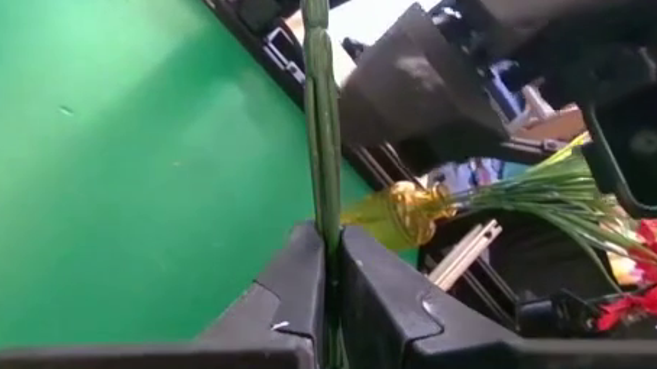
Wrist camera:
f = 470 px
From this vantage point, how far off is the surface at (157,201)?
A: 21 cm
B: 36 cm
C: 12 cm
D: 7 cm
B
hey which is further back, the surface at (141,171) or the surface at (291,181)
A: the surface at (291,181)
B: the surface at (141,171)
A
Where along the depth axis is the surface at (478,96), counting from the camera?
A: 36 cm
B: 76 cm
C: 17 cm
C
Which sits further from the lens, the surface at (223,109) or the surface at (51,123)?
A: the surface at (223,109)
B: the surface at (51,123)
A
So how far away from us is the surface at (217,129) in this picture?
A: 65 cm
B: 43 cm
B
Estimate, in the real 3D scene, the distance from the surface at (51,123) to the surface at (141,171).
A: 7 cm
B: 4 cm
A
